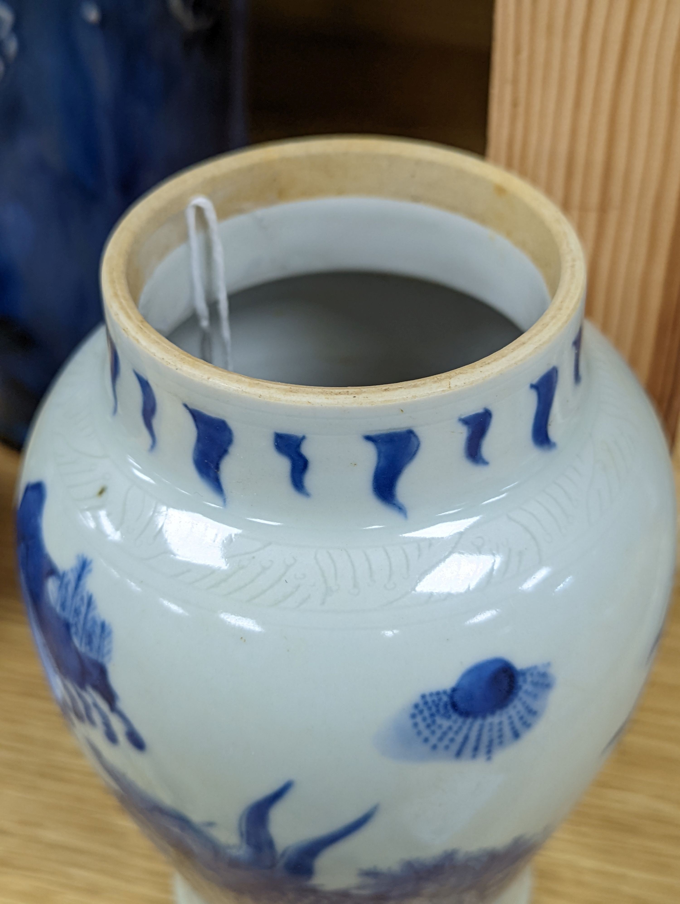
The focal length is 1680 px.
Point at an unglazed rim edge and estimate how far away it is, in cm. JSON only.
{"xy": [340, 396], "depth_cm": 30.7}
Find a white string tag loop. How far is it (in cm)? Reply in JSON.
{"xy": [215, 278], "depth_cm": 37.7}
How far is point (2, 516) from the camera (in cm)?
51.1
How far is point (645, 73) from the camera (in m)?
0.401
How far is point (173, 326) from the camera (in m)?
0.373
